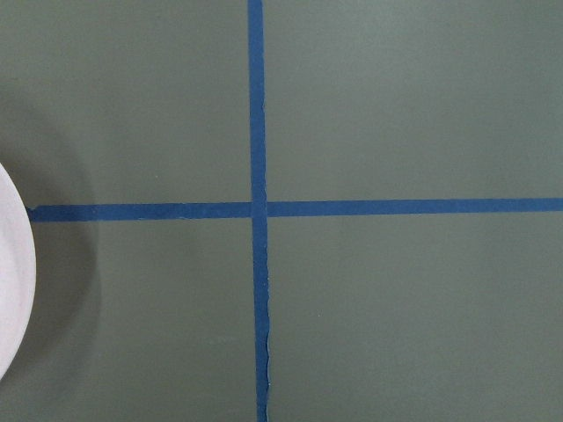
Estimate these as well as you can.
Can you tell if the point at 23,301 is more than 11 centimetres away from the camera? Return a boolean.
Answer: True
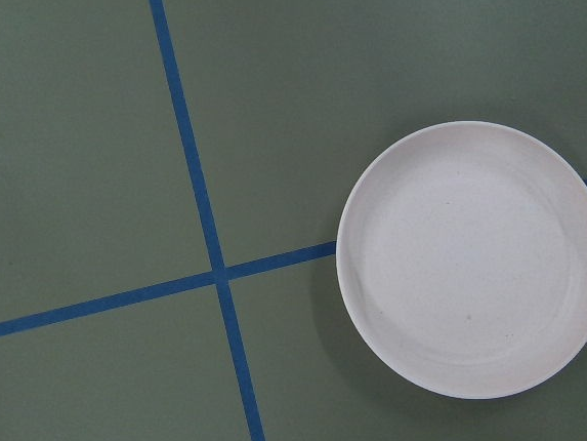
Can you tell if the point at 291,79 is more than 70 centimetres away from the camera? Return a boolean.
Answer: False
